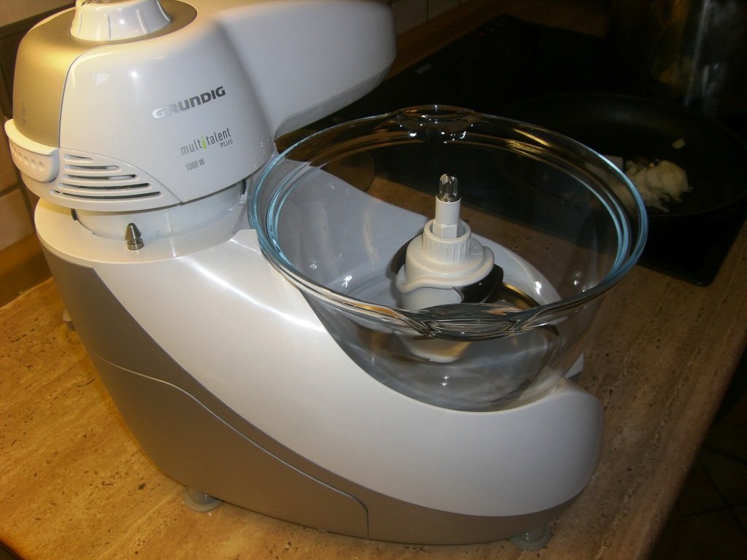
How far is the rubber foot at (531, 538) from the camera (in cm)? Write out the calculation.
Opposite edges: (512, 543), (550, 527)
Physical span ≈ 2.7 cm
Apparent span = √((550 − 512)² + (543 − 527)²) = 41 px
Focal length ≈ 820 px
Distance = focal length × physical span / apparent span = 820 × 2.7 / 41 = 54.0 cm
